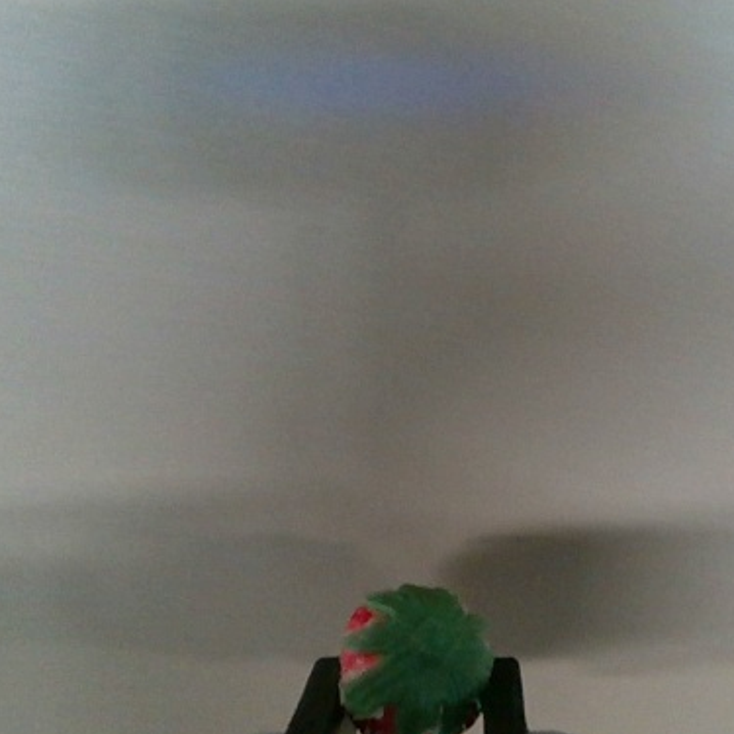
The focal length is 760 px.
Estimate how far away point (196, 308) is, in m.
0.150
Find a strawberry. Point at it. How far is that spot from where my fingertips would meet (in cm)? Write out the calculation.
Where the fingertips would meet: pixel (416, 697), depth ≈ 16.4 cm
Strawberry: pixel (415, 654), depth ≈ 13.8 cm
Forward = object depth - fingertip depth = 13.8 - 16.4 = -2.6 cm
Right of the fingertips ≈ 0.2 cm
Down from the fingertips ≈ -1.7 cm
Distance = √(forward² + right² + down²) = √((-2.6)² + 0.2² + (-1.7)²) = 3.1 cm
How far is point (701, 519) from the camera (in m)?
0.159
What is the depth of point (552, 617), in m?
0.175
